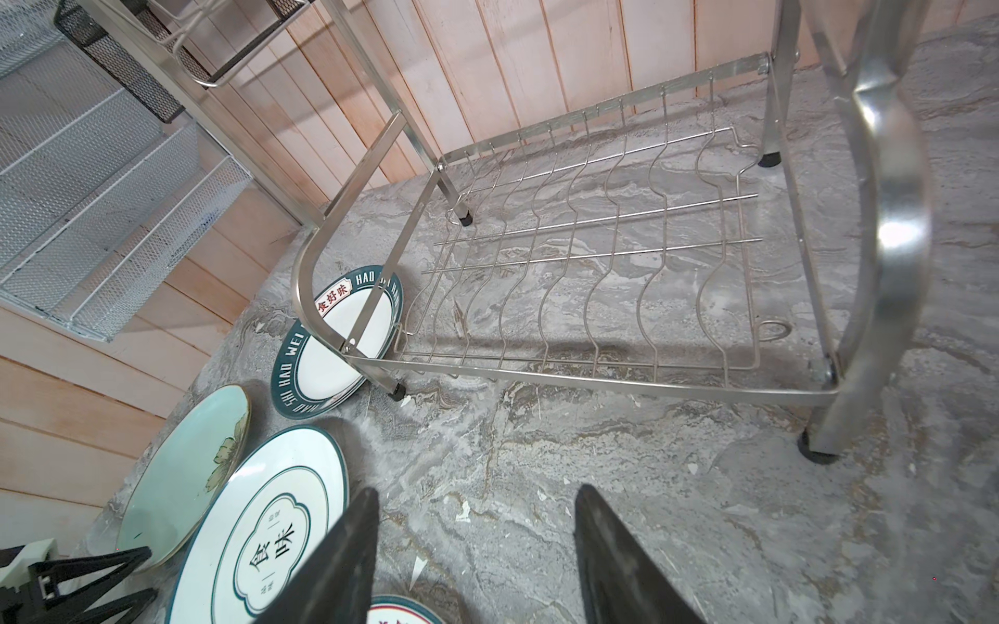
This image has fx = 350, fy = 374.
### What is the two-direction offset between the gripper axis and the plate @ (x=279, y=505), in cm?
19.8 cm left / 22.7 cm down

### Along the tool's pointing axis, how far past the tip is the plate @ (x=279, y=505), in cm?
16.1 cm

